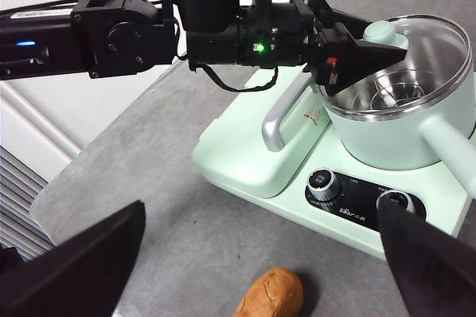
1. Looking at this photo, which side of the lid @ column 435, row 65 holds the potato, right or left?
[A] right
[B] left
B
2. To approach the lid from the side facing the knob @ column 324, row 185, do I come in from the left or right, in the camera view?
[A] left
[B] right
A
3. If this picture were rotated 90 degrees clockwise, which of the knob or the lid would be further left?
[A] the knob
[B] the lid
A
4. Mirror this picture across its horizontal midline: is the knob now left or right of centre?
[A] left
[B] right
B
